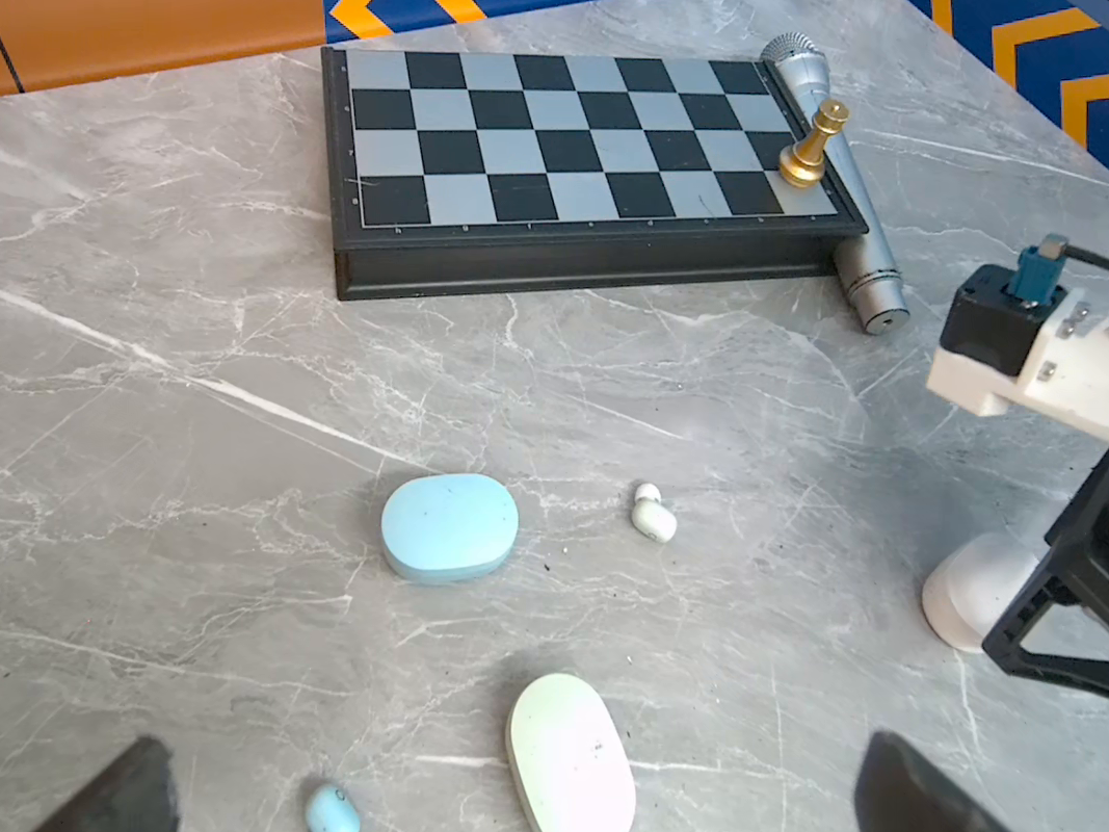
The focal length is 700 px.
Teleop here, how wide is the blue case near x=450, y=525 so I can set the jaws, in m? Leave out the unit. 0.059
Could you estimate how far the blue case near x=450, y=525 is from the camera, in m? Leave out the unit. 0.300
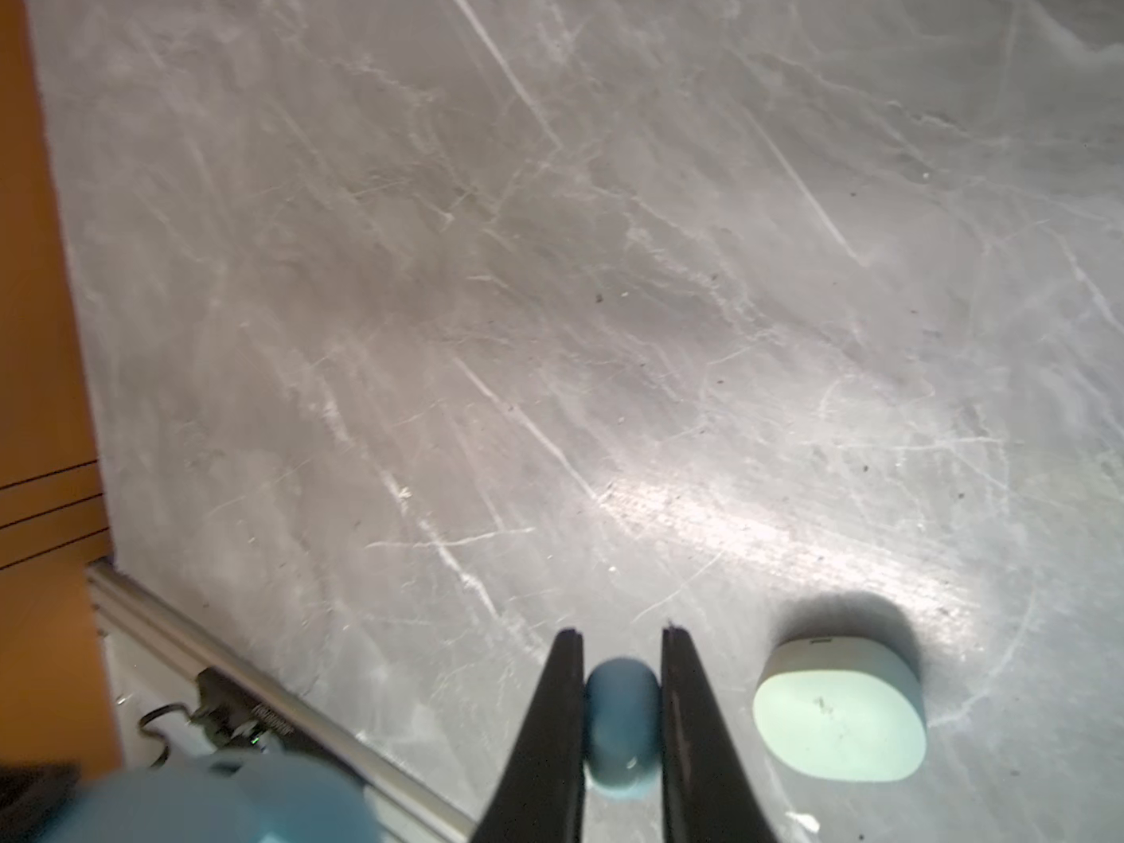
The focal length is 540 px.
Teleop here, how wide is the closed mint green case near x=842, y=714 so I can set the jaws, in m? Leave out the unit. 0.059
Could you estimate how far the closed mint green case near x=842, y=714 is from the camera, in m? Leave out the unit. 0.188
